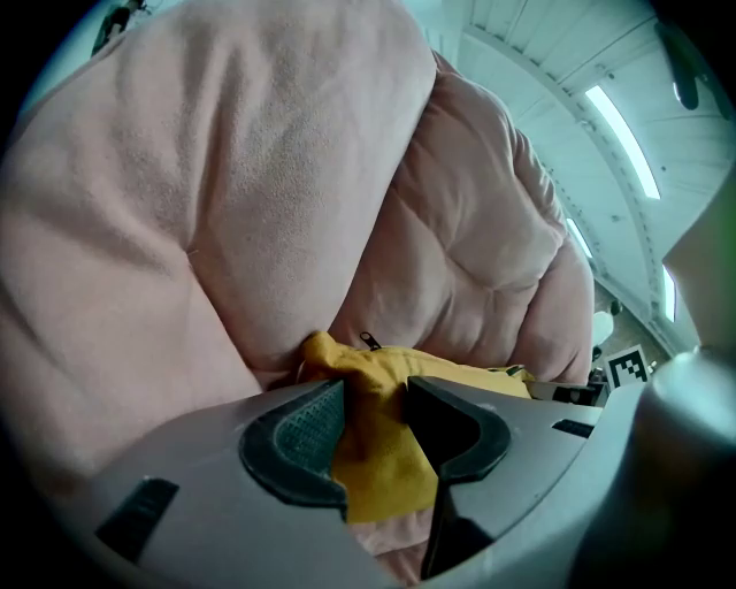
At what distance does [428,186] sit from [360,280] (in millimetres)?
101

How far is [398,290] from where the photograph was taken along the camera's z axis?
0.491ft

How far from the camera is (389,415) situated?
0.280ft

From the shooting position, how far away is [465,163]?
0.415 feet

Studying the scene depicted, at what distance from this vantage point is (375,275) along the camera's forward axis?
14.2 cm

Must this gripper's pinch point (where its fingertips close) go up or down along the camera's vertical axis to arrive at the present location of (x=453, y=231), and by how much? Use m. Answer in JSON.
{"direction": "up", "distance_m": 0.115}

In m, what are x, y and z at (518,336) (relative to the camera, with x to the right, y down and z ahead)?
(0.268, 0.080, 0.260)

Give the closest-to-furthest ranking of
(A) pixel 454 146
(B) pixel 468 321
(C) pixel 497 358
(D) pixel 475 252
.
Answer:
(A) pixel 454 146
(D) pixel 475 252
(B) pixel 468 321
(C) pixel 497 358

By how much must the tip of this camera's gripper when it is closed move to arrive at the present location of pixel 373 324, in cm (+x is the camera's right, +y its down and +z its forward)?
(-0.7, -2.6, 3.7)

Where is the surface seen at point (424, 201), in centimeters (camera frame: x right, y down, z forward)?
(4.7, -8.1, 14.0)

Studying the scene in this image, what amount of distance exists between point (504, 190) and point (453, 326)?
16.7 centimetres

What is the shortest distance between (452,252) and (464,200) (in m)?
0.055

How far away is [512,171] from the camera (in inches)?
5.24

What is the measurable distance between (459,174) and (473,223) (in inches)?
2.05

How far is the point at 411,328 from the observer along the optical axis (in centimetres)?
16.7

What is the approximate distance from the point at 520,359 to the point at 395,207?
337 millimetres

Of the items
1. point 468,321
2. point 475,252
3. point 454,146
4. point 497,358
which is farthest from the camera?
point 497,358

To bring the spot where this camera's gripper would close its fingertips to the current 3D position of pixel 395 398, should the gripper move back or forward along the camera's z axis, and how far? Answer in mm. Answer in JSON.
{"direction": "back", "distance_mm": 21}

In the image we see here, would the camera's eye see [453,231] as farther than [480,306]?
No

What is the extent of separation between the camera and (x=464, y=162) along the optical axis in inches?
4.96

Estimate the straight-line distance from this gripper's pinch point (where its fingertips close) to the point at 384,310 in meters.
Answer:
0.055

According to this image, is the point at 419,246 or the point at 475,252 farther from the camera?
the point at 475,252

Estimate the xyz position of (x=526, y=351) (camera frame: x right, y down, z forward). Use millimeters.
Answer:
(280, 106, 247)

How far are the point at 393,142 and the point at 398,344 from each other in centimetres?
16.2

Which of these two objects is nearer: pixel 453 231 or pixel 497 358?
pixel 453 231

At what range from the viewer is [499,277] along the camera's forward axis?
203mm

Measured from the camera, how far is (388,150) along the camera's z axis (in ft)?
0.273
